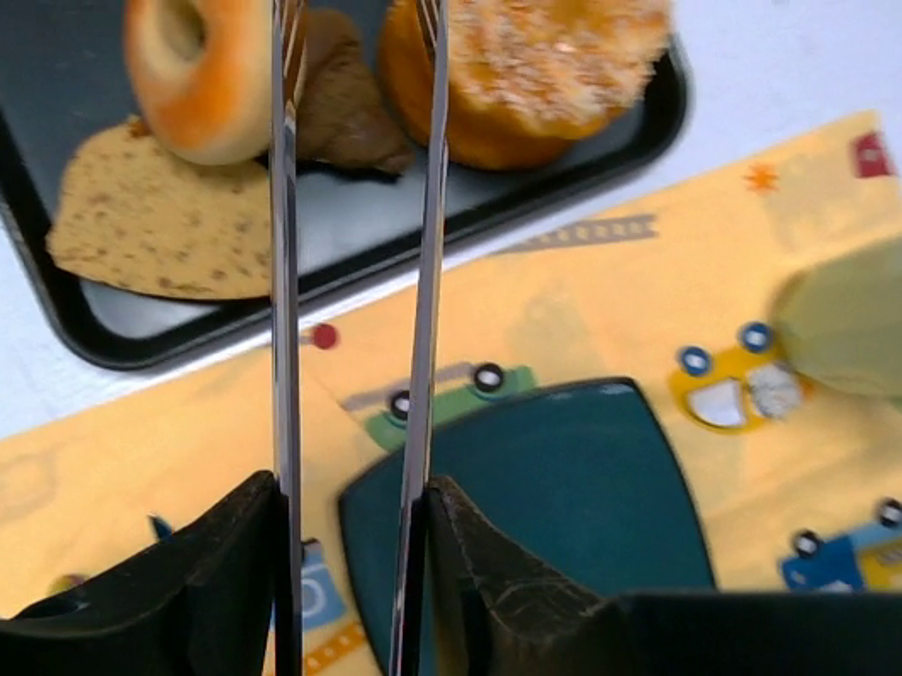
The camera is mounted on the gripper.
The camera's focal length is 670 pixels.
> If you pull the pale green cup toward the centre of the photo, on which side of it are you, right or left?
left
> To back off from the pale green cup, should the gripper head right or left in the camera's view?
left
